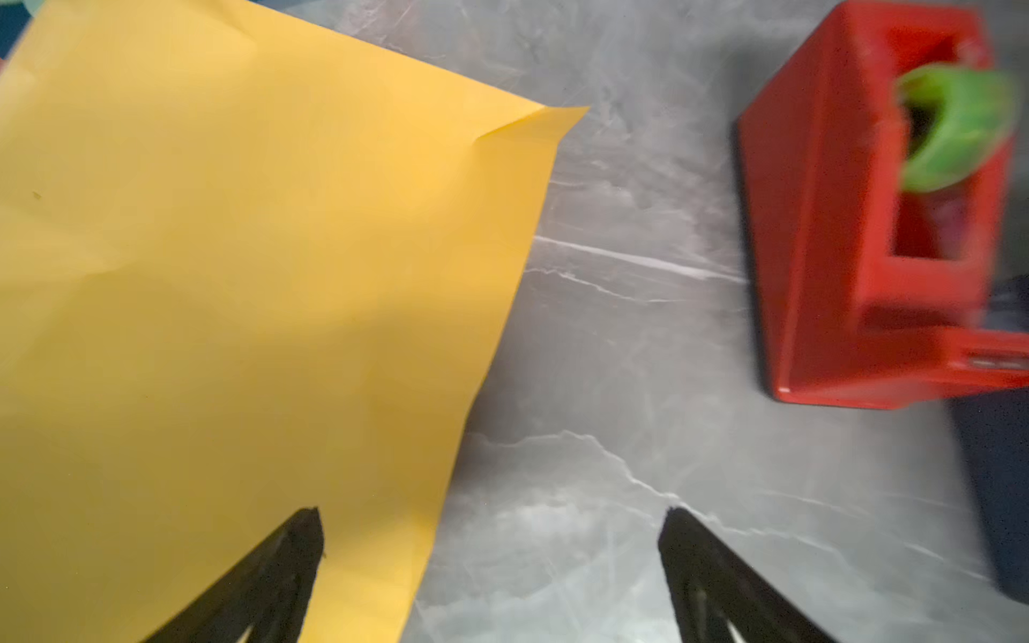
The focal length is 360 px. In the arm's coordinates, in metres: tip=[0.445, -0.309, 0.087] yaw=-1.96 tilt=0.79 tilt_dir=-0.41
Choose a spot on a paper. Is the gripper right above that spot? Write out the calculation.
Paper: at (251, 306)
Spot straight below the gripper: (489, 499)
Gap right in the image ≈ -0.119 m
Gap up in the image ≈ 0.085 m
Image right, in the arm's axes = (cos(yaw), sin(yaw)) = (cos(-1.96), sin(-1.96)) = (-0.379, -0.925)
Image up, in the arm's axes = (-sin(yaw), cos(yaw)) = (0.925, -0.379)
Move = gap right × image right + gap up × image up = -0.119 × (-0.379, -0.925) + 0.085 × (0.925, -0.379) = (0.124, 0.078) m
Target = tip + move = (0.445, -0.309) + (0.124, 0.078) = (0.569, -0.231) m
Length of the move = √(0.124² + 0.078²) = 0.146 m
Lined up (within 0.02 m)? 0.146 ≥ 0.02, so no
